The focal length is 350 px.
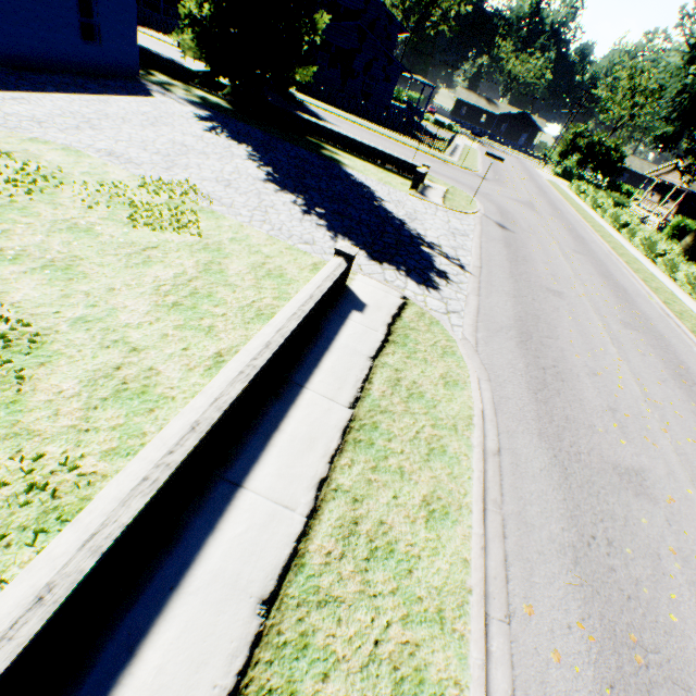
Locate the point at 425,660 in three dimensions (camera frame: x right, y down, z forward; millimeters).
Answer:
(723, 2906, 3234)

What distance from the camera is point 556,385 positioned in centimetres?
776

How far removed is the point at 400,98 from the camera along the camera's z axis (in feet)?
185

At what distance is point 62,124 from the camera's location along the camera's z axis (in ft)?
33.4

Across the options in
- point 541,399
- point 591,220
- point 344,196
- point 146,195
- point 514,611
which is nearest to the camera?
point 514,611

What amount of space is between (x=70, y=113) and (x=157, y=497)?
45.0 feet

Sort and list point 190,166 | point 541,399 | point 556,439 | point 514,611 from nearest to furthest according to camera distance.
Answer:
point 514,611 < point 556,439 < point 541,399 < point 190,166

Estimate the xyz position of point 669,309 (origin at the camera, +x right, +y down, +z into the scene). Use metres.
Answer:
(14.18, -1.70, 15.35)

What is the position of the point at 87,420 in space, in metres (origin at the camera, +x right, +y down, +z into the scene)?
(-3.01, 0.84, 4.03)

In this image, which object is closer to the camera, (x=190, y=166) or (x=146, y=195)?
(x=146, y=195)

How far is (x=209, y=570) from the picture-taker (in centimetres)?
324

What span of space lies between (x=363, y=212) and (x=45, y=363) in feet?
35.0

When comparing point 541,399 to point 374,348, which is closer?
point 374,348

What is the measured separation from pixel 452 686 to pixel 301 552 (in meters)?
1.77

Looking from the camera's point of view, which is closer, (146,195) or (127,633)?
(127,633)

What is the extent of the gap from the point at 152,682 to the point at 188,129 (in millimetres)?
16253

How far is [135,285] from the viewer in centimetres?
599

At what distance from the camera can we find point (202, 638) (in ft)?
9.46

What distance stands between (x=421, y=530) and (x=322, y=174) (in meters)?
14.3

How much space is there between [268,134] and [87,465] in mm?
17816

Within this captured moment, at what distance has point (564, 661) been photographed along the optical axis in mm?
3693

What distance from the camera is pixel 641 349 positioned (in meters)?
11.0

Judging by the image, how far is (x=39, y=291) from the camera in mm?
5230
